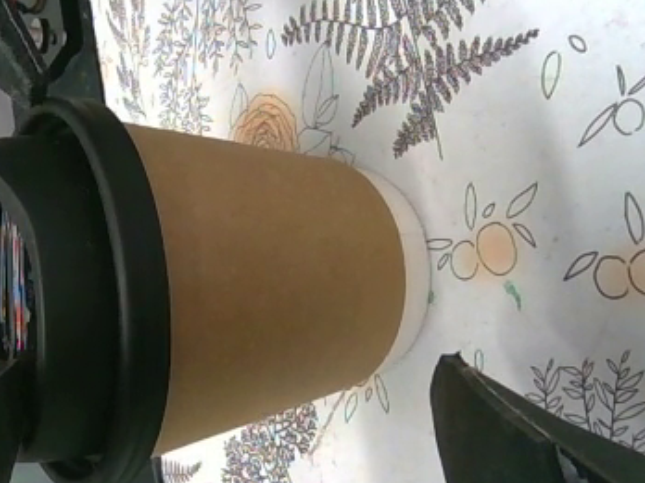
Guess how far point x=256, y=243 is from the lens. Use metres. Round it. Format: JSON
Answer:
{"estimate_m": 0.15}
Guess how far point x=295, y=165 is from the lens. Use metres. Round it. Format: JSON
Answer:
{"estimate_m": 0.18}
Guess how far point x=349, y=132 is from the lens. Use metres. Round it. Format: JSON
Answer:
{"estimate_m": 0.22}
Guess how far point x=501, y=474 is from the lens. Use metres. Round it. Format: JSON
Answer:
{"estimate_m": 0.11}
